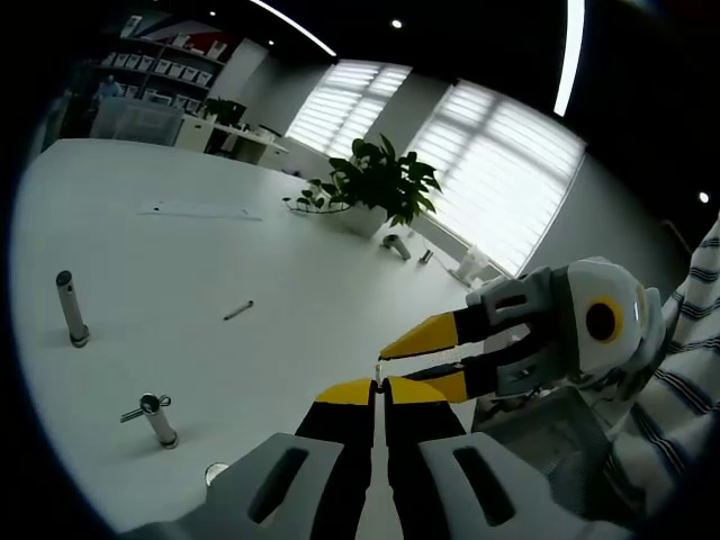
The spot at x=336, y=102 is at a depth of 2.93 m.
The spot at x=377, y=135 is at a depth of 2.59 m.
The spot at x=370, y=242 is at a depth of 0.85 m.
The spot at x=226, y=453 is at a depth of 0.11 m.
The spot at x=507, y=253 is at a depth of 2.16 m.
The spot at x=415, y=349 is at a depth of 0.13 m.
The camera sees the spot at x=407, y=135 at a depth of 2.43 m.
